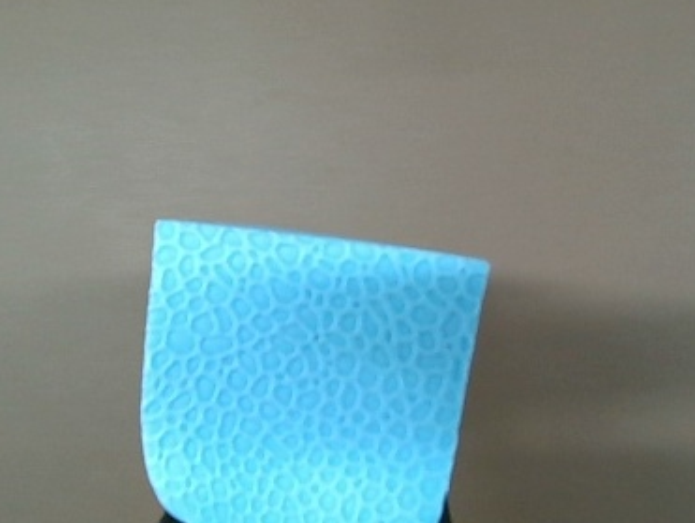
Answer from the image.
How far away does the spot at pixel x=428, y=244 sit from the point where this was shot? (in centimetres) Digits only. 27.7
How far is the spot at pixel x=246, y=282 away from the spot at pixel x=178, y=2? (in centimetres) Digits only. 19.6
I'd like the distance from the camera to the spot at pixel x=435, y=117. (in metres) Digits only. 0.276
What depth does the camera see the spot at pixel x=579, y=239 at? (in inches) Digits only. 10.7
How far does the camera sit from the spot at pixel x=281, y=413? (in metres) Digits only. 0.124
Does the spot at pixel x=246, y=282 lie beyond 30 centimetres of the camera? No
